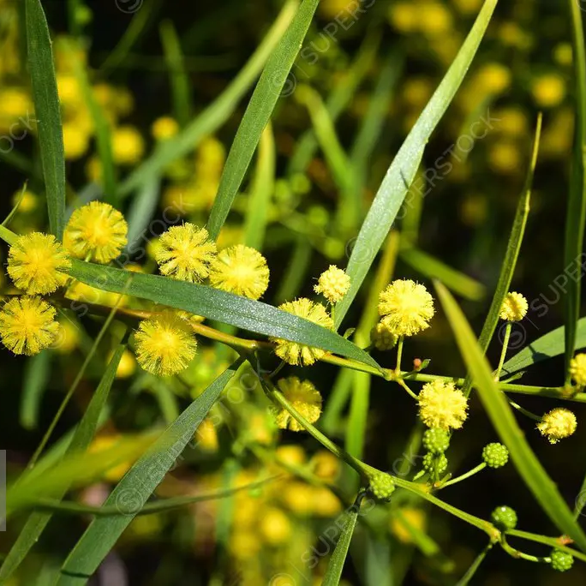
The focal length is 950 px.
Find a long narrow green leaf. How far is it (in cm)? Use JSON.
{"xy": [217, 307], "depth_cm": 13.3}
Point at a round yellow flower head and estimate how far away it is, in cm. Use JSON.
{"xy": [164, 343], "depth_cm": 14.1}
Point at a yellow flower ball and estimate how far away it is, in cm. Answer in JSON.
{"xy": [296, 347], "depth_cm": 13.6}
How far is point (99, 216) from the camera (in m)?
0.15
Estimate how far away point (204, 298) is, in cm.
13.3
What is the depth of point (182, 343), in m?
0.14
